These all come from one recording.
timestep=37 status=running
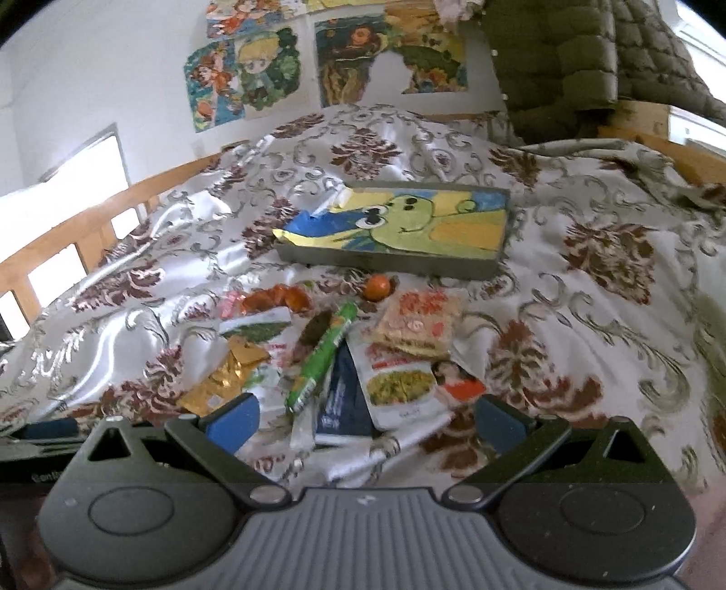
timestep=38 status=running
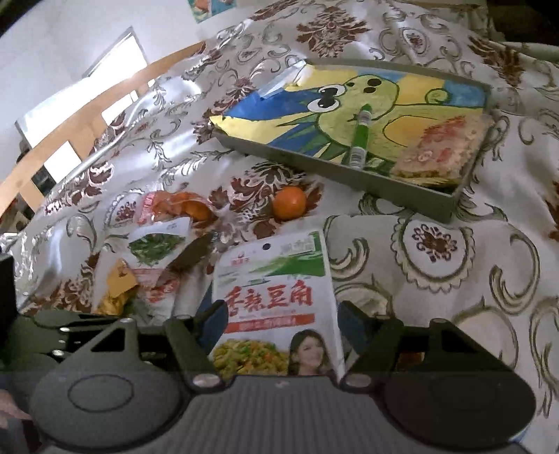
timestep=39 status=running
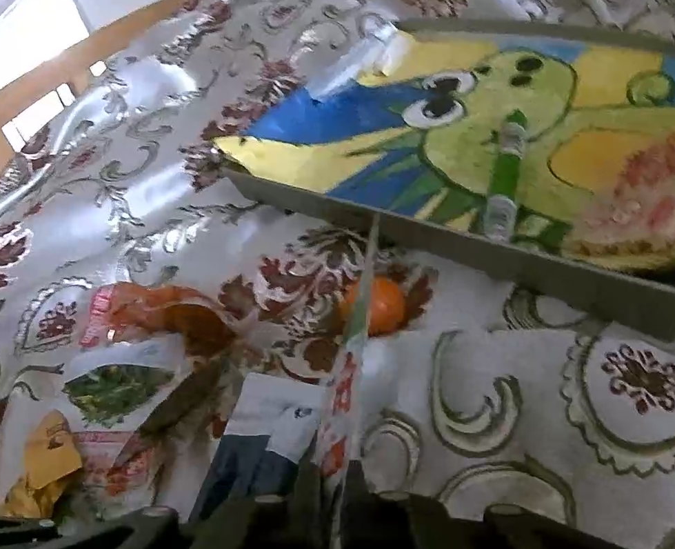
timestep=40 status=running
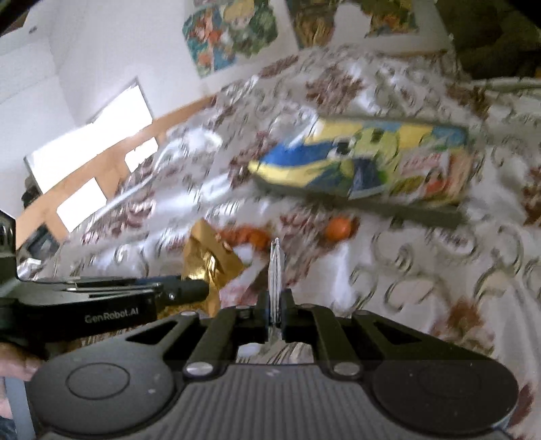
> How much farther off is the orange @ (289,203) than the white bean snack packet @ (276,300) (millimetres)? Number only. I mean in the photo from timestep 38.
62
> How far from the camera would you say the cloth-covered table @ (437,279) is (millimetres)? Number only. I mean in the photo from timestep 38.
136
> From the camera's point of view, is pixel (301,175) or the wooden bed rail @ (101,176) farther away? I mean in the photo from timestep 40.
wooden bed rail @ (101,176)
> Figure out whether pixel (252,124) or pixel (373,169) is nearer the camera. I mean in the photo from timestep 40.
pixel (373,169)
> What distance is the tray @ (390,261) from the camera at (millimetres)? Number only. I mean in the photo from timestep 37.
459
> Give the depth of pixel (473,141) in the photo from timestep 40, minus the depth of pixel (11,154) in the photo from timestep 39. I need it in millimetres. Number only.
-307
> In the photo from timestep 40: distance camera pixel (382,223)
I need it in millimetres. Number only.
310
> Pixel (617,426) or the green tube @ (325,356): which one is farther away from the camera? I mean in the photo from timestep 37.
green tube @ (325,356)
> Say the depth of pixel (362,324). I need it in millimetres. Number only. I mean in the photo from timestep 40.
78
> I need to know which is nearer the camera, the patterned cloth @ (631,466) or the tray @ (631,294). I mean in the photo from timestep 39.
patterned cloth
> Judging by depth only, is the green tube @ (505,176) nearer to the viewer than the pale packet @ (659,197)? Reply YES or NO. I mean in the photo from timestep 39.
NO.
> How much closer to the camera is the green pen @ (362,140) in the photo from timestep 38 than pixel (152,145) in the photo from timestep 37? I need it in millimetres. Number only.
908
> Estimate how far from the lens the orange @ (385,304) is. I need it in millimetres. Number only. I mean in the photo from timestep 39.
258
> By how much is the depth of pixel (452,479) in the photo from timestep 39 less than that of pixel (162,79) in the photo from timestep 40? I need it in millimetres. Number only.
1010
